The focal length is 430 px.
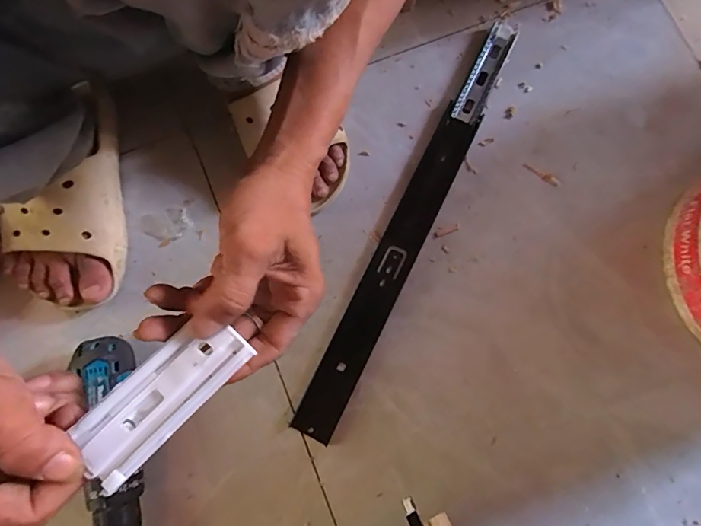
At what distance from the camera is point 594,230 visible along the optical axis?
47.3 centimetres

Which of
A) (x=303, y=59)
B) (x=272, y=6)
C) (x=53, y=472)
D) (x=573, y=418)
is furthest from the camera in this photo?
(x=573, y=418)

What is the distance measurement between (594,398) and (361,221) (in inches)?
11.99

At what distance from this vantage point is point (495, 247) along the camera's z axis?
1.546 feet

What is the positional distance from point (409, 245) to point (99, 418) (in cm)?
32.3

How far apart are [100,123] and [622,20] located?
0.644 m

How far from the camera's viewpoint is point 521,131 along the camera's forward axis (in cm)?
49.4

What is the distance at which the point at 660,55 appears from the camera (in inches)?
20.45

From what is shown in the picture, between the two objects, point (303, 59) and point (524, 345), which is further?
point (524, 345)

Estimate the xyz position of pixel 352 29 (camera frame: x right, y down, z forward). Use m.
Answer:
(0.002, -0.157, 0.285)

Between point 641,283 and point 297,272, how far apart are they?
400 mm

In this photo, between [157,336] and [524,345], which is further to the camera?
[524,345]

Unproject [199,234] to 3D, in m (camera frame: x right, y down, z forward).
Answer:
(-0.165, -0.032, 0.486)

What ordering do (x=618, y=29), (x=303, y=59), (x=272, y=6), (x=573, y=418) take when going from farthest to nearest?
(x=618, y=29), (x=573, y=418), (x=303, y=59), (x=272, y=6)

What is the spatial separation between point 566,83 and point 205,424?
56.5cm

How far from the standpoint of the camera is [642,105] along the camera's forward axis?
0.500 meters

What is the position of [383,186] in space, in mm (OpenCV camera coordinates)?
(38, -87, 491)

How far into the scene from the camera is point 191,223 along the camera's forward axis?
489 millimetres

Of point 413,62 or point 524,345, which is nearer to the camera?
point 524,345

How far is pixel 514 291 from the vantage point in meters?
0.463

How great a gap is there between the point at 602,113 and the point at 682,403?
0.331 meters

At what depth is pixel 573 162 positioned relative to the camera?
48.7 cm

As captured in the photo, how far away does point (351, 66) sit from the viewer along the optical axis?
28.9cm
